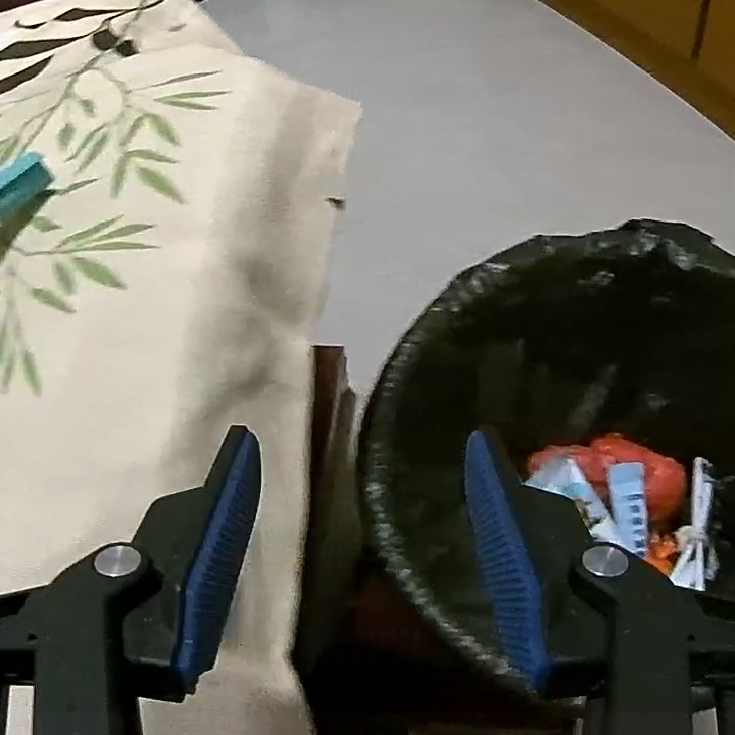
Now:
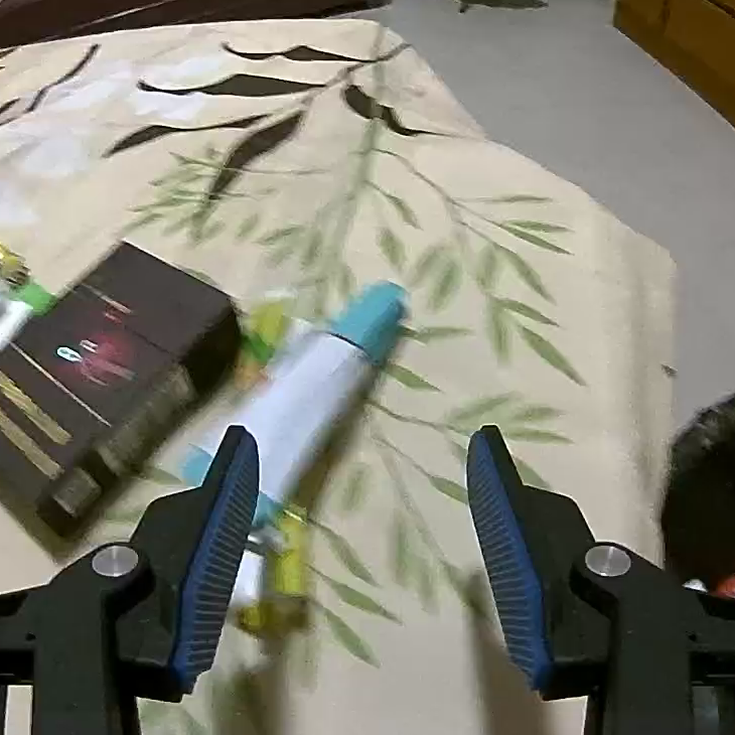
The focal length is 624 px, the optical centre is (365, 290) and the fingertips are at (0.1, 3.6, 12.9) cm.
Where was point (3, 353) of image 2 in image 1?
out of view
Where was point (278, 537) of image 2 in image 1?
out of view
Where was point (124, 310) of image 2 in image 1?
out of view
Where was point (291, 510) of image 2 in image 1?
out of view
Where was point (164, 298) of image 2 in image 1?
out of view
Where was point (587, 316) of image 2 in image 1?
[211, 152]
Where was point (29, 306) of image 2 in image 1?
out of view
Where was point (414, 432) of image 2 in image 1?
[33, 261]
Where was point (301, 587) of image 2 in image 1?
out of view
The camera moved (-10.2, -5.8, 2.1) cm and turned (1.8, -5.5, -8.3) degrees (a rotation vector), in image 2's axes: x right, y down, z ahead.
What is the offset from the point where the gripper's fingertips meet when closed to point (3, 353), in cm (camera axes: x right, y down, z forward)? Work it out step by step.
Same point in image 1: out of view, so can't triangulate
Depth ~ 17.1 cm
Right of the camera ~ -11.3 cm
Down from the camera ~ 2.0 cm
From the fingertips = (right, down, depth) - fingertips = (-11.3, 2.0, 17.1) - (0.1, 3.6, 12.9) = (-11.4, -1.6, 4.2) cm
Is that point where the fingertips would close? no
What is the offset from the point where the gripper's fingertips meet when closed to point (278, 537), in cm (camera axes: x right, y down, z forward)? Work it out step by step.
Same point in image 1: out of view, so can't triangulate
Depth ~ 13.2 cm
Right of the camera ~ -2.0 cm
Down from the camera ~ 5.6 cm
From the fingertips = (right, down, depth) - fingertips = (-2.0, 5.6, 13.2) - (0.1, 3.6, 12.9) = (-2.1, 2.0, 0.3) cm
Is that point where the fingertips would close? no
